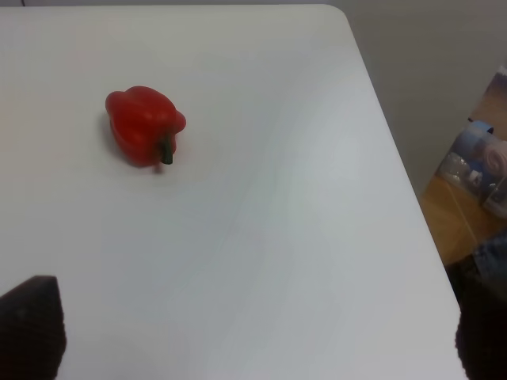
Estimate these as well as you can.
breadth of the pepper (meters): 0.064
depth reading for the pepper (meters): 0.398
